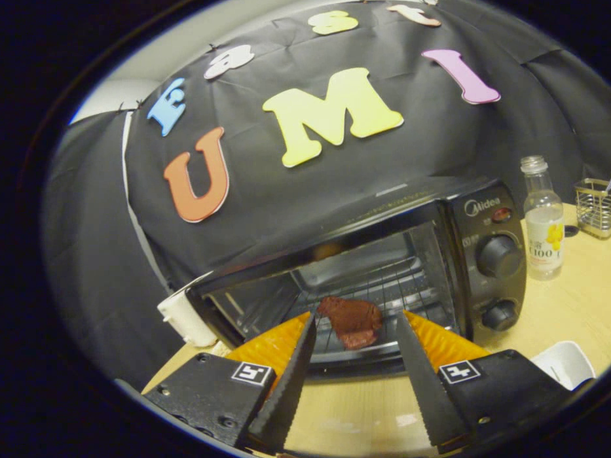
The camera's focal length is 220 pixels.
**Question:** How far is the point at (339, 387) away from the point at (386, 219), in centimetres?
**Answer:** 25

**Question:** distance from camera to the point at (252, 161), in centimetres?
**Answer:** 58

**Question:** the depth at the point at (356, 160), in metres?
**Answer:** 0.50

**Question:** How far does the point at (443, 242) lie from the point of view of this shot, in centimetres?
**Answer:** 13

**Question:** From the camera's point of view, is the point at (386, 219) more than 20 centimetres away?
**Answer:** No

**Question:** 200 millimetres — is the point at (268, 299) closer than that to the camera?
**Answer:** No

